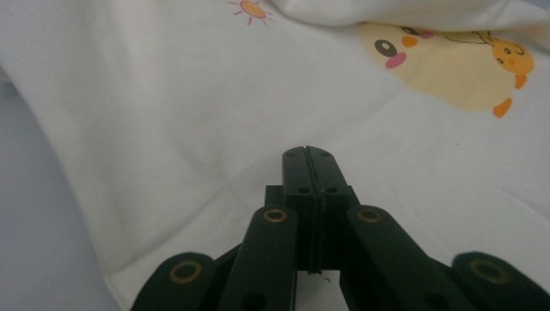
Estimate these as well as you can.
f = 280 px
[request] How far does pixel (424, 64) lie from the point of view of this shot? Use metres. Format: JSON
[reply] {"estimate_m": 0.160}
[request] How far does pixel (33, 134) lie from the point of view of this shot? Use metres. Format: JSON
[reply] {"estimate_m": 0.114}
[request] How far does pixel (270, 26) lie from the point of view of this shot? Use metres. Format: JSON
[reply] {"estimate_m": 0.154}
